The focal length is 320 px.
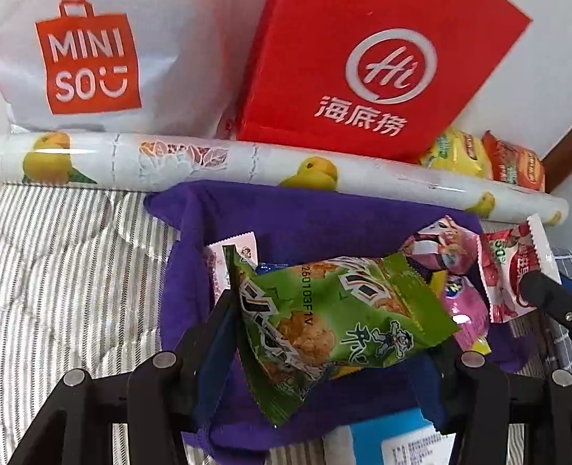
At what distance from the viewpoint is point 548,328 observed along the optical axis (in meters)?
0.320

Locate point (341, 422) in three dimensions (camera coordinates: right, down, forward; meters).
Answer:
(0.035, 0.134, 0.198)

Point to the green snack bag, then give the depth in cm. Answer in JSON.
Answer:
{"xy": [343, 322], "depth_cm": 9.4}

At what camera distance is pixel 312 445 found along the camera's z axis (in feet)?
0.711

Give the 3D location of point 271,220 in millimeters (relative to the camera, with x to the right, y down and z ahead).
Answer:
(-13, -11, 300)

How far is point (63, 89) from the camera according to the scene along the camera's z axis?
0.651ft

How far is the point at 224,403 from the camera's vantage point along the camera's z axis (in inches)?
7.86

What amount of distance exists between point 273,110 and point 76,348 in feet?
0.894

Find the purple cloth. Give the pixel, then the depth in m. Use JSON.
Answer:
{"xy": [302, 217], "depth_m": 0.308}

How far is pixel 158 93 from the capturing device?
22.4 cm

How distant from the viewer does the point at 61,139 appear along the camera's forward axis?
0.729 ft

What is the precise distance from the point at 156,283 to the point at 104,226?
7.5 centimetres

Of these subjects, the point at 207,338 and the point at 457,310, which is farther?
the point at 457,310

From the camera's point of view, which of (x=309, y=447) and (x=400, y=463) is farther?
(x=309, y=447)

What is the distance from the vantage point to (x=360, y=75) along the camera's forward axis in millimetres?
257

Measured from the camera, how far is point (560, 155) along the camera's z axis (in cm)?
51.8

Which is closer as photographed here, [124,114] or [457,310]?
[124,114]

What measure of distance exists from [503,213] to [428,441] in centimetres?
35.2

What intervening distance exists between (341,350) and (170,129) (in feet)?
0.804
